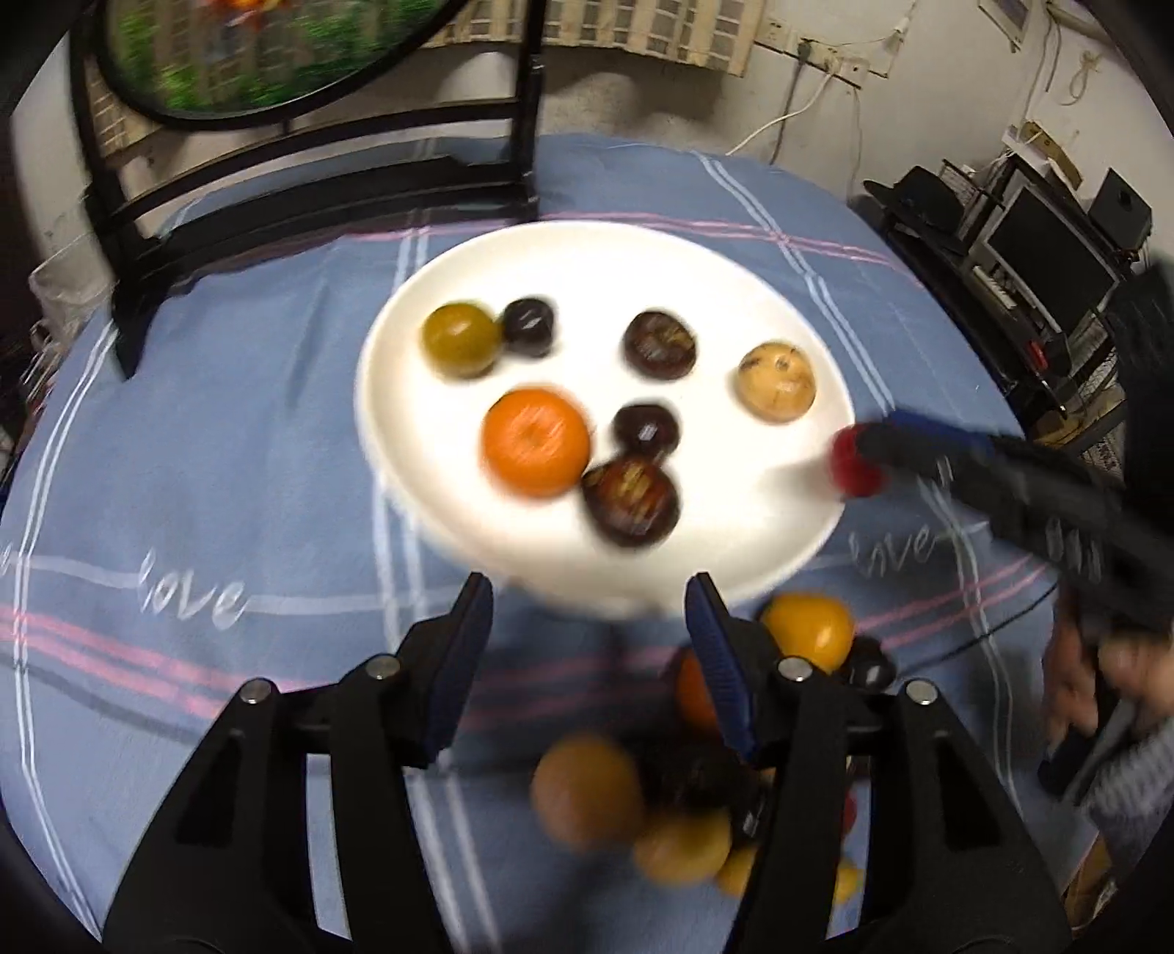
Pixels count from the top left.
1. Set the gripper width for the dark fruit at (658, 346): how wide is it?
The real-world width of the dark fruit at (658, 346) is close to 1.6 in.
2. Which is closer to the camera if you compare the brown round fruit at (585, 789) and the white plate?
Of the white plate and the brown round fruit at (585, 789), the one nearer the lens is the brown round fruit.
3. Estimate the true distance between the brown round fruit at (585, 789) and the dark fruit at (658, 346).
Taking depth into account, the brown round fruit at (585, 789) and the dark fruit at (658, 346) are 8.0 in apart.
